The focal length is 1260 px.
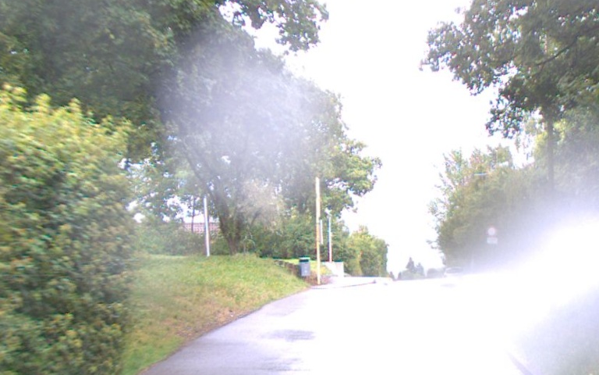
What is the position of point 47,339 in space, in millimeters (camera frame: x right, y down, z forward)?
(-1867, 1077, 9427)

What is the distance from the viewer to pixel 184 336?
20.5m

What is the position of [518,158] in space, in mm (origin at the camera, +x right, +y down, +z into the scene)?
(12069, -1495, 69091)

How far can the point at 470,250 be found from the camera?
257ft

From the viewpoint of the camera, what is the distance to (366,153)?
63.5 meters

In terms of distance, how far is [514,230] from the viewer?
71.1 m

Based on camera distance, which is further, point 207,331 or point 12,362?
point 207,331

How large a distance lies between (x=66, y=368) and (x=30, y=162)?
1870mm

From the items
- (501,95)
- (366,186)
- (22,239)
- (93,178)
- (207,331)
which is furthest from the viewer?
(366,186)

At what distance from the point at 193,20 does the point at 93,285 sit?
805cm

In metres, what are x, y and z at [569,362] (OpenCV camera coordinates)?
(3.14, 1.94, 14.42)

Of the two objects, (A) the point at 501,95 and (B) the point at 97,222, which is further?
(A) the point at 501,95

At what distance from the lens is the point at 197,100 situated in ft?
71.8

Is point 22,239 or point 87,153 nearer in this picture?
point 22,239

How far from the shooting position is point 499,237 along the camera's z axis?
68.2 meters

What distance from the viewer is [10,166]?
9.34 m

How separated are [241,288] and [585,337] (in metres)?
15.5

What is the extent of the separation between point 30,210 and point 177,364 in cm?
667

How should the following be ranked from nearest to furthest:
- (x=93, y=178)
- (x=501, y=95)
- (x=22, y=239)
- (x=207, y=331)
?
(x=22, y=239) → (x=93, y=178) → (x=501, y=95) → (x=207, y=331)

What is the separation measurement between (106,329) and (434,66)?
25.6 feet

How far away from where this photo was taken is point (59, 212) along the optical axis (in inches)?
380

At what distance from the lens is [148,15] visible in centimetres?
1721

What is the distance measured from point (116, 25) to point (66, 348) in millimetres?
7652
